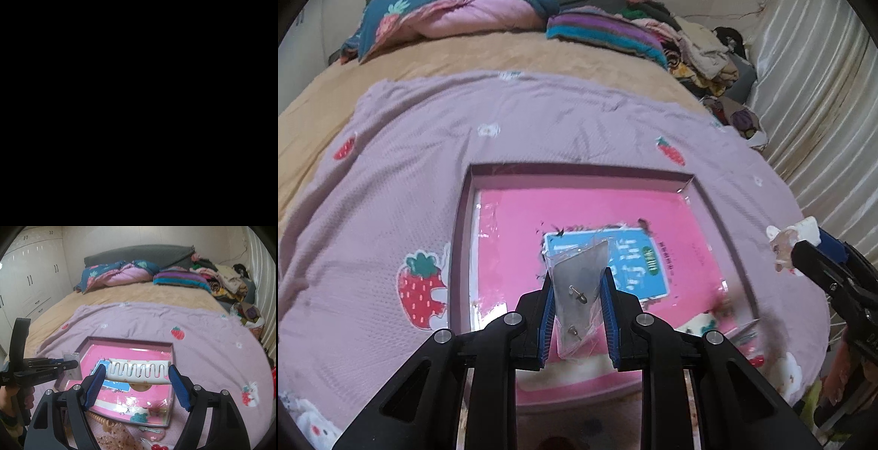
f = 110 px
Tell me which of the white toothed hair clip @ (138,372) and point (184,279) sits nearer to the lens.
white toothed hair clip @ (138,372)
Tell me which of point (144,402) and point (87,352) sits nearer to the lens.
point (144,402)
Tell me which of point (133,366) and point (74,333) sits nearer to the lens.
point (133,366)
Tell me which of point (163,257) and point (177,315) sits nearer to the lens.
point (177,315)
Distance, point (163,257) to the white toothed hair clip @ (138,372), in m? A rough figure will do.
1.96
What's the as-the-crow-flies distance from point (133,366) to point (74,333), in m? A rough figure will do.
0.42
